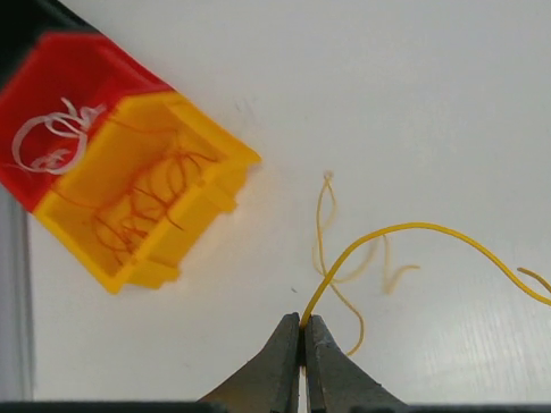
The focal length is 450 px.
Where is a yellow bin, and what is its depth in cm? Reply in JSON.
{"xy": [157, 174], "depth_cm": 46.4}
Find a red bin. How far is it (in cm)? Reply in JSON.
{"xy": [35, 128], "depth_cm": 46.9}
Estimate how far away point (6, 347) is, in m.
0.501
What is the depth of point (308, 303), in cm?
41.4
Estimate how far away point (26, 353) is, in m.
0.478
